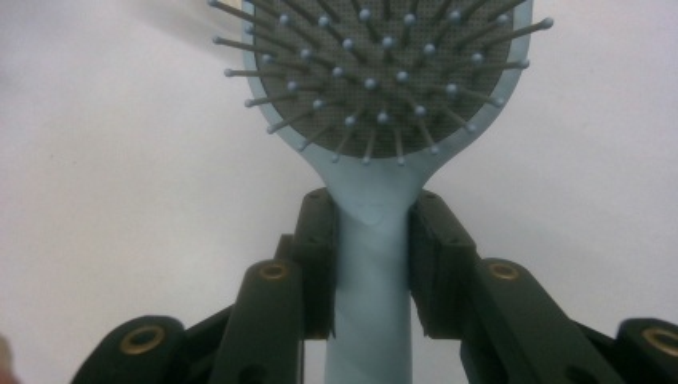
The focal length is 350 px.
Question: distance from camera to the point at <614, 88>?
Answer: 21.1 centimeters

Question: please estimate depth for the point at <19, 74>
Answer: 24.3 centimeters

Question: Depth to the point at <534, 66>, please.
Answer: 22.0 centimeters

